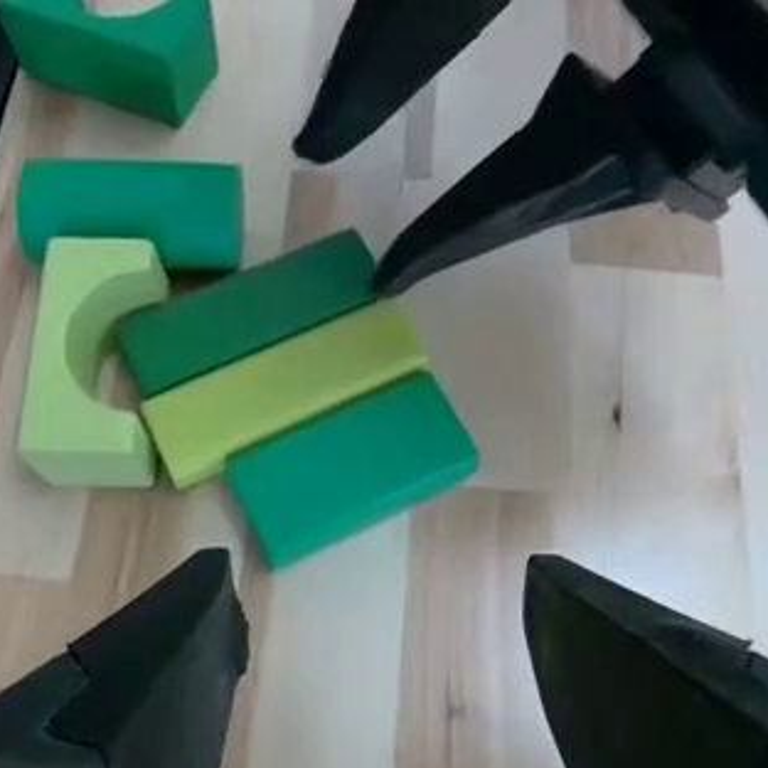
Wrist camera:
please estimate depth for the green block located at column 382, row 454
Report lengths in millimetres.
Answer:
About 206 millimetres
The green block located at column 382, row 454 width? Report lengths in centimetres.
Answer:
About 3.1 centimetres
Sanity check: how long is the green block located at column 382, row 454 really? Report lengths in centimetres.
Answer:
About 6.1 centimetres
